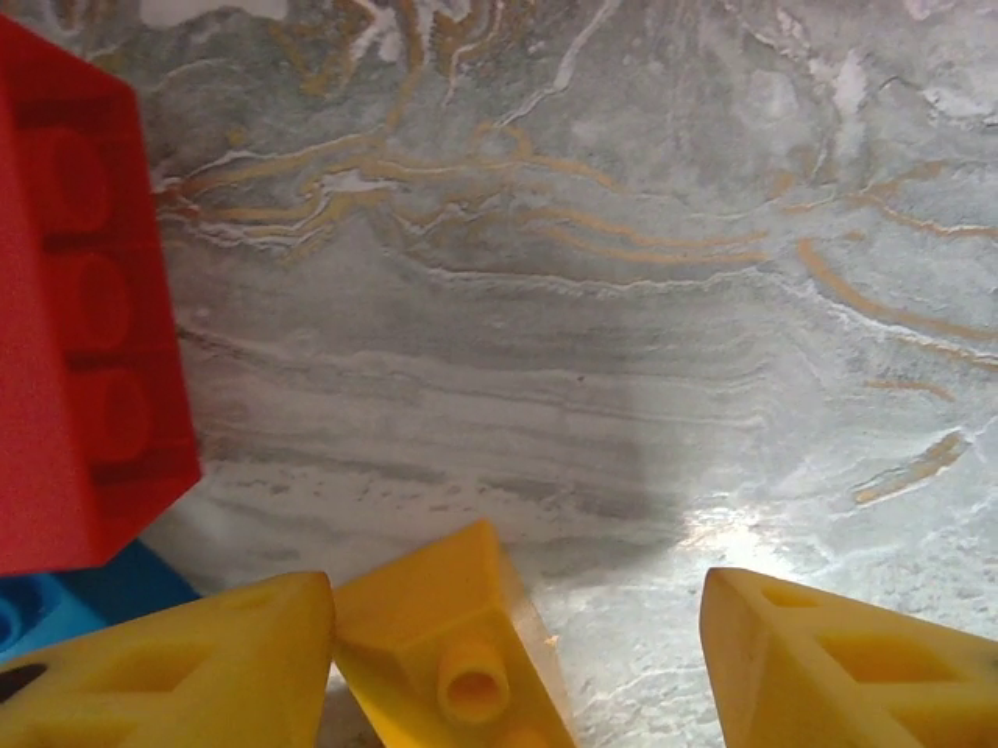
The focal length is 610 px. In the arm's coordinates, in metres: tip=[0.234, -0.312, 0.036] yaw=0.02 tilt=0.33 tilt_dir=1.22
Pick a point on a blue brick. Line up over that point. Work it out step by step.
Blue brick: at (70, 600)
Where the gripper would land: (515, 604)
Gap right in the picture: about -0.064 m
Gap up in the picture: about 0.003 m
Picture right, in the arm's axes = (cos(yaw), sin(yaw)) = (cos(0.02), sin(0.02)) = (1.000, 0.020)
Picture up, in the arm's axes = (-sin(yaw), cos(yaw)) = (-0.020, 1.000)
Move = gap right * picture right + gap up * picture up = -0.064 * (1.000, 0.020) + 0.003 * (-0.020, 1.000) = (-0.064, 0.002) m
Target = tip + move = (0.234, -0.312) + (-0.064, 0.002) = (0.170, -0.310) m
Distance to move = sqrt((-0.064)^2 + 0.002^2) = 0.064 m
Lined up before moving (within 0.02 m)? 0.064 >= 0.02, so no
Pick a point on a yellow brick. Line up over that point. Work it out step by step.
Yellow brick: at (445, 647)
Where the gripper would land: (515, 604)
Gap right in the picture: about -0.010 m
Gap up in the picture: about -0.002 m
Picture right, in the arm's axes = (cos(yaw), sin(yaw)) = (cos(0.02), sin(0.02)) = (1.000, 0.020)
Picture up, in the arm's axes = (-sin(yaw), cos(yaw)) = (-0.020, 1.000)
Move = gap right * picture right + gap up * picture up = -0.010 * (1.000, 0.020) + (-0.002) * (-0.020, 1.000) = (-0.010, -0.002) m
Target = tip + move = (0.234, -0.312) + (-0.010, -0.002) = (0.224, -0.314) m
Distance to move = sqrt((-0.010)^2 + (-0.002)^2) = 0.010 m
Lined up before moving (within 0.02 m)? 0.010 < 0.02, so yes
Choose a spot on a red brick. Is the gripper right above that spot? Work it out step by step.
Red brick: at (78, 312)
Where the gripper would land: (515, 604)
Gap right in the picture: about -0.056 m
Gap up in the picture: about 0.045 m
Picture right, in the arm's axes = (cos(yaw), sin(yaw)) = (cos(0.02), sin(0.02)) = (1.000, 0.020)
Picture up, in the arm's axes = (-sin(yaw), cos(yaw)) = (-0.020, 1.000)
Move = gap right * picture right + gap up * picture up = -0.056 * (1.000, 0.020) + 0.045 * (-0.020, 1.000) = (-0.057, 0.044) m
Target = tip + move = (0.234, -0.312) + (-0.057, 0.044) = (0.177, -0.268) m
Distance to move = sqrt((-0.057)^2 + 0.044^2) = 0.072 m
Lined up (within 0.02 m)? 0.072 >= 0.02, so no
